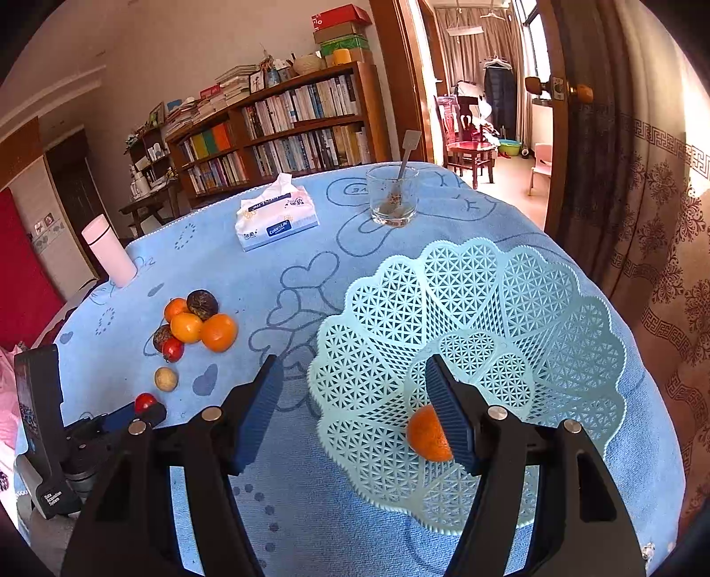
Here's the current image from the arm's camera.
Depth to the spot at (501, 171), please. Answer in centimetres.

Approx. 268.8 centimetres

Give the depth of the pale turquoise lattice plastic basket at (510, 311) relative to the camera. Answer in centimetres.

Approx. 20.4 centimetres

